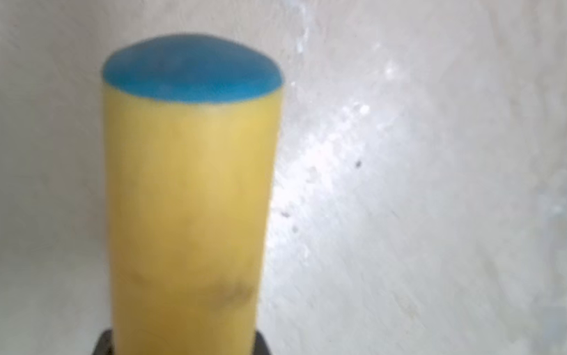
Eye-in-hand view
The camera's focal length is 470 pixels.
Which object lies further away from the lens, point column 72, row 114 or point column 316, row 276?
Point column 316, row 276.
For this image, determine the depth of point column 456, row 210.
13.9 centimeters.
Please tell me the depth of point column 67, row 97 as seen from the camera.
9.6 centimeters.
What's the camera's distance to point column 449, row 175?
13.5 centimeters.
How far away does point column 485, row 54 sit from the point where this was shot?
12.8 centimeters.
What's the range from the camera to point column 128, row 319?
6.7 centimeters.
